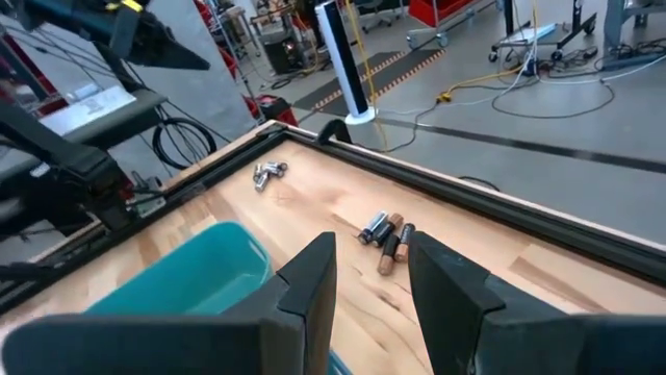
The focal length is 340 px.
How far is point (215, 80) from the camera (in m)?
2.113
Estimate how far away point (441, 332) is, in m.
0.083
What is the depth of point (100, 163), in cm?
58.1
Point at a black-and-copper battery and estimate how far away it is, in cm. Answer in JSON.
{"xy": [380, 218], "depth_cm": 41.8}
